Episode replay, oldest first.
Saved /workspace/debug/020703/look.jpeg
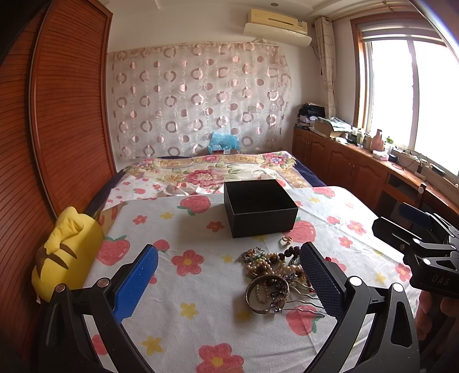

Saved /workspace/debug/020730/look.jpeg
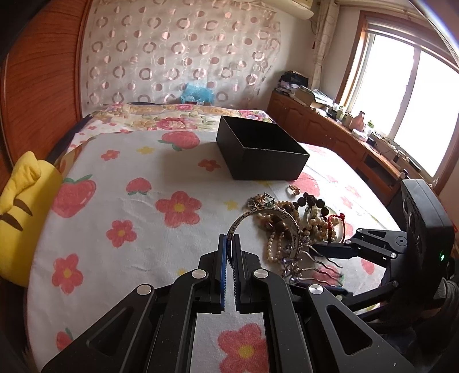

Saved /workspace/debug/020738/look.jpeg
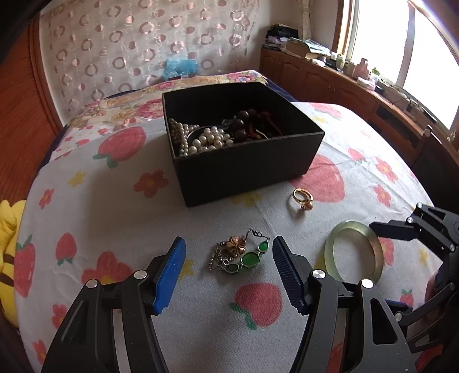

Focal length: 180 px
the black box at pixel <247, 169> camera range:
13 centimeters
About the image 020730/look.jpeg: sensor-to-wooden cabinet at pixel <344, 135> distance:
121 centimeters
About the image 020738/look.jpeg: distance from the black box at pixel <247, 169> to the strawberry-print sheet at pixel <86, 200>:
17 centimeters
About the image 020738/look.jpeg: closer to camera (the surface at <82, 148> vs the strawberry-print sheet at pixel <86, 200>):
the strawberry-print sheet at pixel <86, 200>
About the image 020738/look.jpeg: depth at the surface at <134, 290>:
6 centimeters
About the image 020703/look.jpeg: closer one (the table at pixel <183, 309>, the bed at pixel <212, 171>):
the table
